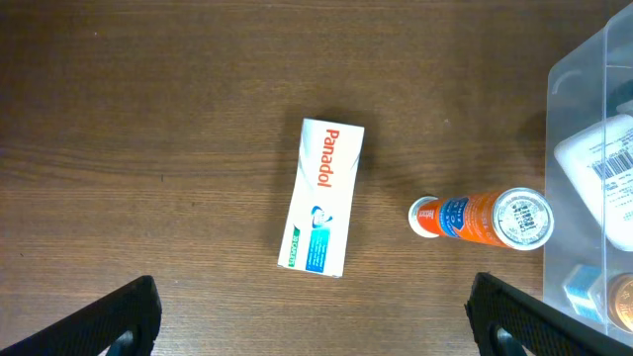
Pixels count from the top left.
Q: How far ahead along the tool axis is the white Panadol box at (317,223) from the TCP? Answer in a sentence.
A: The white Panadol box at (317,223) is 5.5 inches ahead.
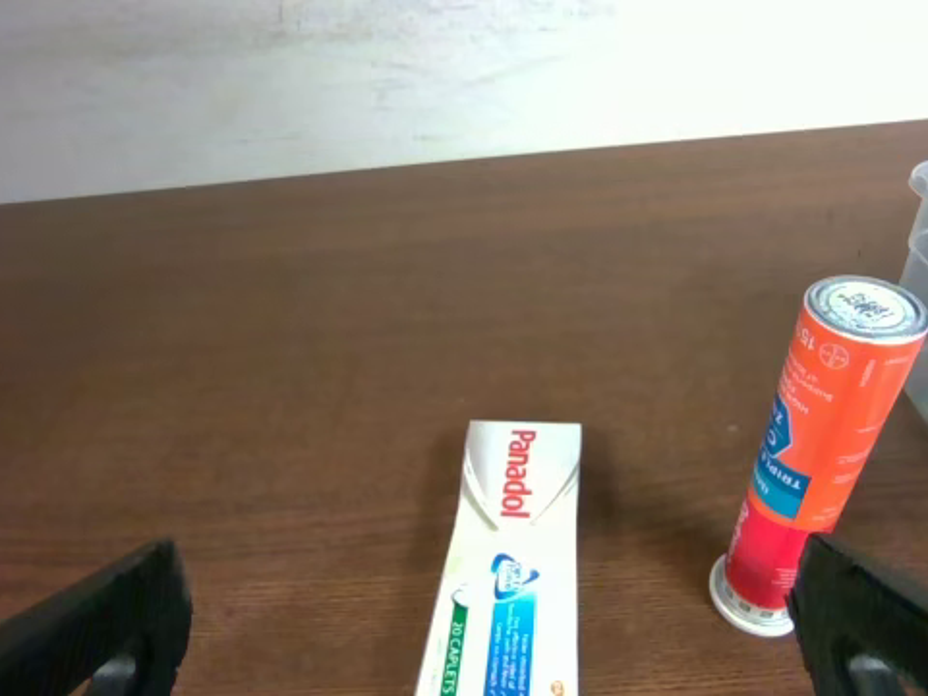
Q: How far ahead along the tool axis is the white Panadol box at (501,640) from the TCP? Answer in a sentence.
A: The white Panadol box at (501,640) is 2.8 inches ahead.
